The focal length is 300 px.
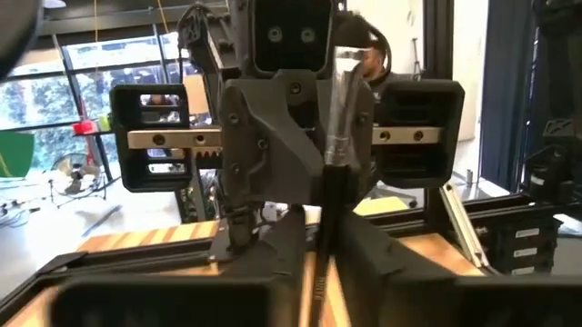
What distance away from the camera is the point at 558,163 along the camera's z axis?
0.541 meters

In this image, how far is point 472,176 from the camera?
9.493 feet

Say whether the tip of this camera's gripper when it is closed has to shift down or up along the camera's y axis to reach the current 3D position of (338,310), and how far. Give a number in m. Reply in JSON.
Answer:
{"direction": "down", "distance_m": 0.176}

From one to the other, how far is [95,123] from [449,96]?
14.553ft

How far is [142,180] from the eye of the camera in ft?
0.517

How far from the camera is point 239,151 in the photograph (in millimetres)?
132

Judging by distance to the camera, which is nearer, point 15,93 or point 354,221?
point 354,221

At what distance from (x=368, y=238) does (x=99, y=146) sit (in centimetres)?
452.1

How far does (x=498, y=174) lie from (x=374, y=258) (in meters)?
2.962

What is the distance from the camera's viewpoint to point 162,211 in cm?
304.4

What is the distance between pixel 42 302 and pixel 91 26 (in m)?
4.455

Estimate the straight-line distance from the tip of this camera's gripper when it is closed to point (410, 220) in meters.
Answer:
0.524

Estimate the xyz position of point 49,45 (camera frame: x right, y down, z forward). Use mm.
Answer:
(-3177, -1575, 3803)

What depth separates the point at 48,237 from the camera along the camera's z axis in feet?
8.956

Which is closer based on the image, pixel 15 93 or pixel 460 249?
pixel 460 249

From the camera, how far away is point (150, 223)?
2.774 metres

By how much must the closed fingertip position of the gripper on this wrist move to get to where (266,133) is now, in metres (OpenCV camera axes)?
(-0.021, -0.033, 0.012)

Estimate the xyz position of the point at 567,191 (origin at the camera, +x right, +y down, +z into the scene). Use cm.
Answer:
(51.5, 4.7, 54.6)

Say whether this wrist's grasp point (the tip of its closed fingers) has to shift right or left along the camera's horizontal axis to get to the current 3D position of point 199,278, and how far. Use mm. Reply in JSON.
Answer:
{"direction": "left", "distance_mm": 21}

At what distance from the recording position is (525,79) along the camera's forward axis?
2055 millimetres

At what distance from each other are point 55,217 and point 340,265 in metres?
4.095

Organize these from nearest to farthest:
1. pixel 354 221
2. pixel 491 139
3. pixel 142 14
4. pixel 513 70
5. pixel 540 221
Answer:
pixel 354 221 < pixel 540 221 < pixel 513 70 < pixel 491 139 < pixel 142 14

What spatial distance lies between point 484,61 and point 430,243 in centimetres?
259.0

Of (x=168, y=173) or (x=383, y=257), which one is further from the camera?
(x=168, y=173)

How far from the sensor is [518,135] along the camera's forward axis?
2199mm

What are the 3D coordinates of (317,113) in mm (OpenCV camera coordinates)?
(12, -25, 140)

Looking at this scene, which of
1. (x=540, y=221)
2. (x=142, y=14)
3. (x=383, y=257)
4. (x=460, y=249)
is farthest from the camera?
(x=142, y=14)
